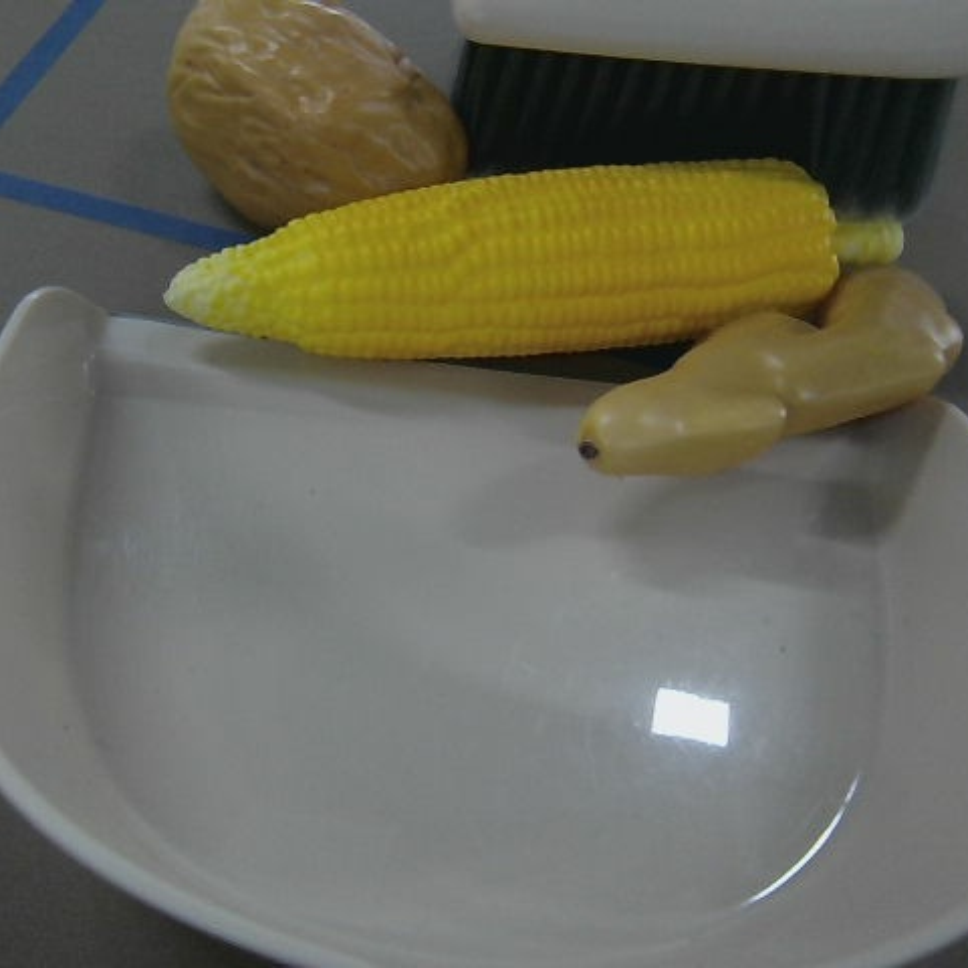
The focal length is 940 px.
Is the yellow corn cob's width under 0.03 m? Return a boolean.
false
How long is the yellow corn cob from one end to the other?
Probably 0.207 m.
